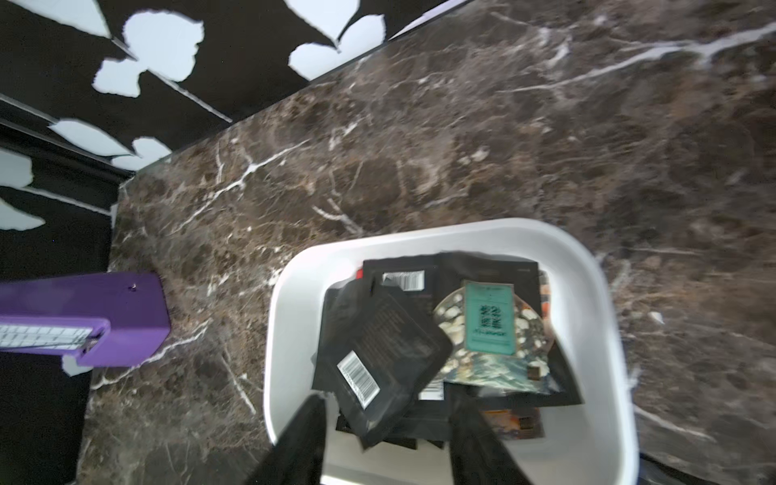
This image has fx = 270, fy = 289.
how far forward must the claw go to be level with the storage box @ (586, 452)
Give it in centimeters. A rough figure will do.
In the gripper's forward direction, the gap from the tips to the storage box @ (586, 452) measures 4 cm.
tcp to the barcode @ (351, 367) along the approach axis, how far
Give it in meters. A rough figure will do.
Depth-wise, along the approach, the barcode @ (351, 367) lies in front of the fingers by 0.09 m.
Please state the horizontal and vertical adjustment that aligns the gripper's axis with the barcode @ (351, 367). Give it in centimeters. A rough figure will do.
The in-plane displacement from the gripper axis to the barcode @ (351, 367) amounts to 3 cm to the left and 8 cm down.
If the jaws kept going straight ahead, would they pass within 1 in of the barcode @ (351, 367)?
No.
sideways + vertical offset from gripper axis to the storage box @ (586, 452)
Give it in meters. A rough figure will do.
The sideways and vertical offset from the gripper's axis to the storage box @ (586, 452) is 0.12 m to the right and 0.09 m down.
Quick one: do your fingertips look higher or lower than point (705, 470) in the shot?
In the shot, the fingertips appear higher than point (705, 470).
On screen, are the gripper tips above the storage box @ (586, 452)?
Yes.
